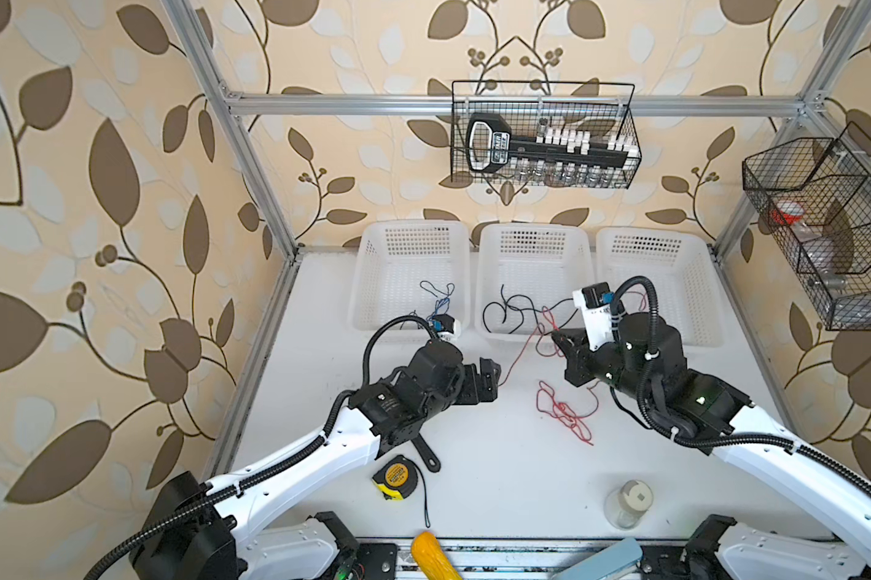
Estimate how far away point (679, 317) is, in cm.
108.0
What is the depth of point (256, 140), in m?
1.018
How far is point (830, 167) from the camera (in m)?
0.836
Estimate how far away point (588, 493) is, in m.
0.836
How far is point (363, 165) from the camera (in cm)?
105.8
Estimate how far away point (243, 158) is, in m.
1.015
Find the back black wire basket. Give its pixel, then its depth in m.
(505, 133), 0.833 m
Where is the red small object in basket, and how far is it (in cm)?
(789, 218), 82.2 cm
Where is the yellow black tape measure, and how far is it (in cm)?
(395, 480), 81.8 cm
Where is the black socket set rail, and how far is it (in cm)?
(491, 142), 84.8 cm
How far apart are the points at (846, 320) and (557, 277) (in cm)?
60.7
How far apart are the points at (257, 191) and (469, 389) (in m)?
0.766
